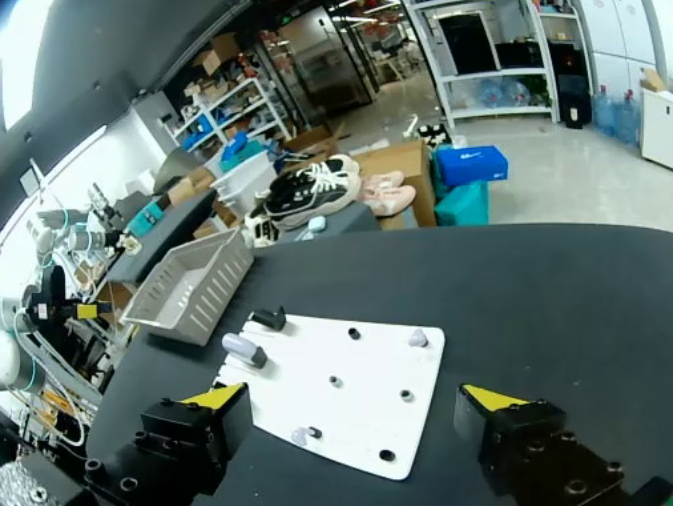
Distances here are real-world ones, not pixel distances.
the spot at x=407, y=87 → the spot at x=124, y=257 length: 512.7 cm
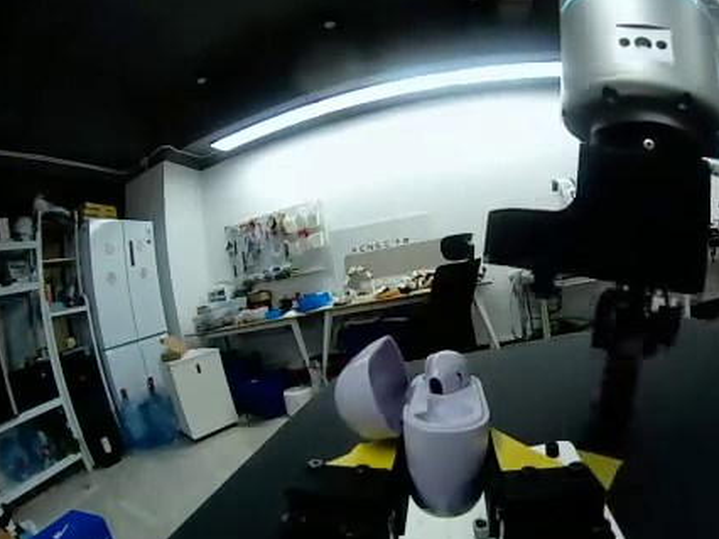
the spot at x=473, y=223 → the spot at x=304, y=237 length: 154.9 cm
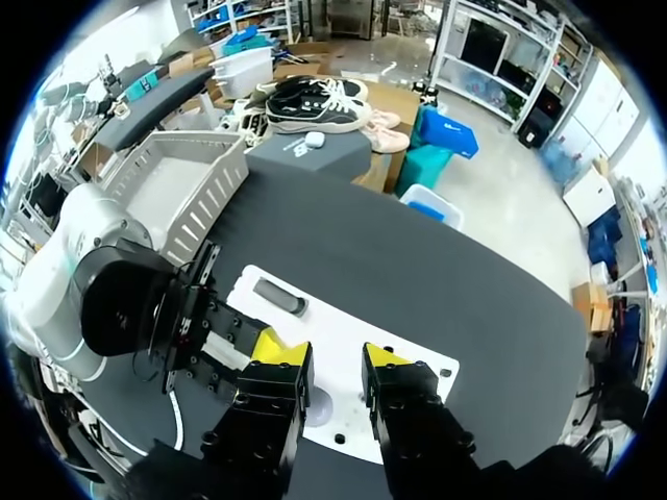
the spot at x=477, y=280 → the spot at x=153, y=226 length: 55.9 cm
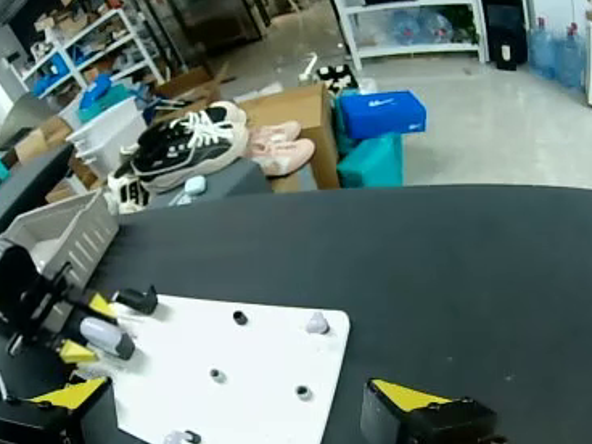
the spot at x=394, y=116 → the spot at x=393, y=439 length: 132.5 cm
